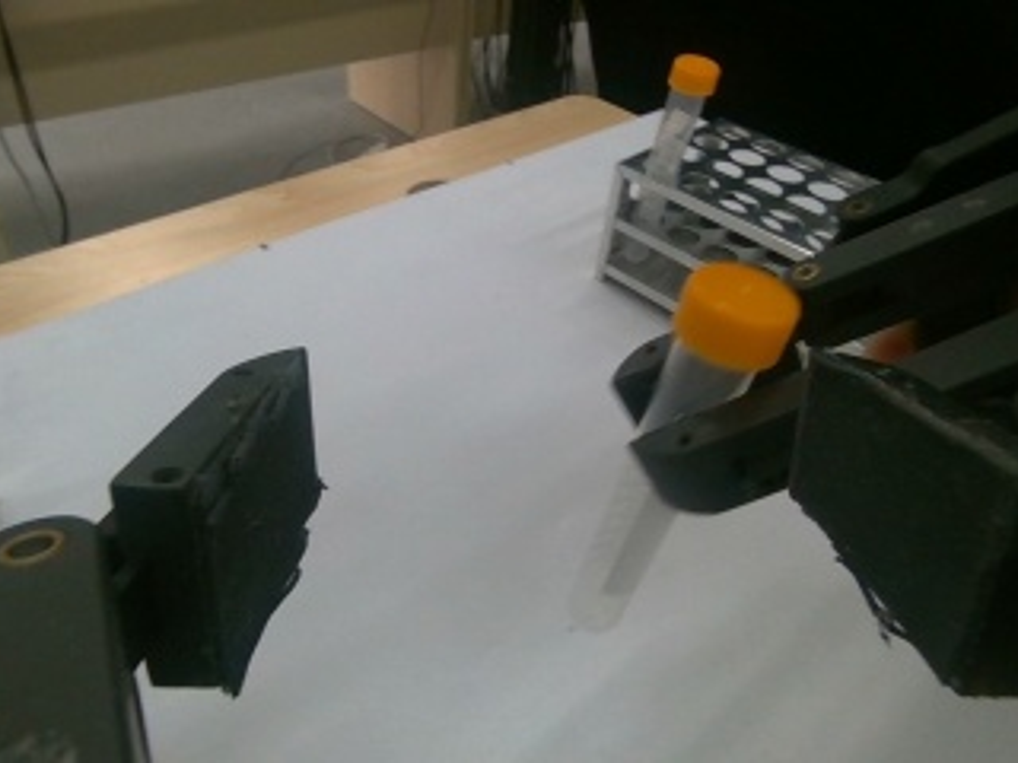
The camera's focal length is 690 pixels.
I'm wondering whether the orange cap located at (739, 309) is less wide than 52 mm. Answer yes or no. yes
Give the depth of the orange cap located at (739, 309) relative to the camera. The orange cap located at (739, 309) sits about 121 mm away.
